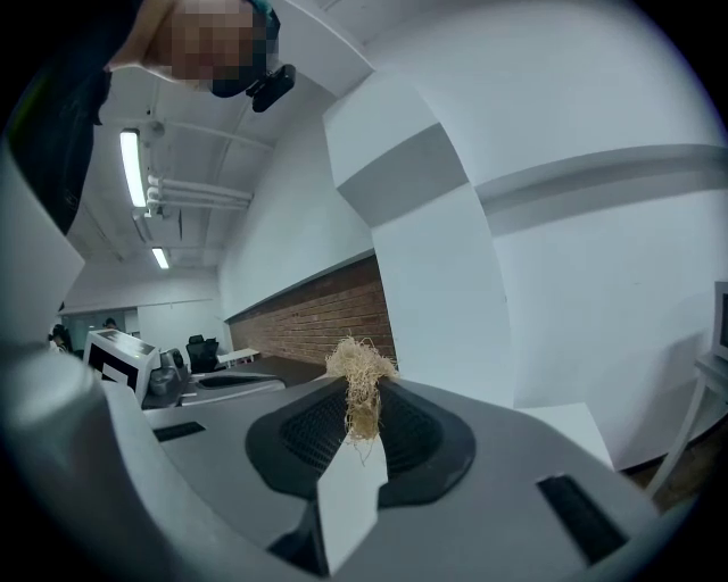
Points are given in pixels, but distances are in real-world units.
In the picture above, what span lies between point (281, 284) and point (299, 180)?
80.3 cm

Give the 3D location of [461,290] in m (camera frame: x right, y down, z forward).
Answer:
(0.282, -0.005, 0.477)

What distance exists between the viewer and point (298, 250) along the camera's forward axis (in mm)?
1093

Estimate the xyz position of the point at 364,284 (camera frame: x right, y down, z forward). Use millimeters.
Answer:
(-14, -41, 953)

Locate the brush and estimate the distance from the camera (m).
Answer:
(358, 370), 0.099 m

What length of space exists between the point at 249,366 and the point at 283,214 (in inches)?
58.25

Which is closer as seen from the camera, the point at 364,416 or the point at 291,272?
the point at 364,416

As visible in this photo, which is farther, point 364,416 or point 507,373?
point 507,373

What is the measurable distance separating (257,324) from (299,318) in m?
1.23

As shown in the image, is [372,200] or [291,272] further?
[291,272]

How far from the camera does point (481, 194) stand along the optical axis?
1.558 feet

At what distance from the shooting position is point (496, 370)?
416mm

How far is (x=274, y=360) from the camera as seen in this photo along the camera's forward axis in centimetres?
158.1

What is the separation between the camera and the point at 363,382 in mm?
97

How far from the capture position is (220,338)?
3.66m

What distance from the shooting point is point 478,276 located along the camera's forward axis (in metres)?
0.44

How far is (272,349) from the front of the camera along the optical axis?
1.89m

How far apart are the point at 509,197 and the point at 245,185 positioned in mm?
2801
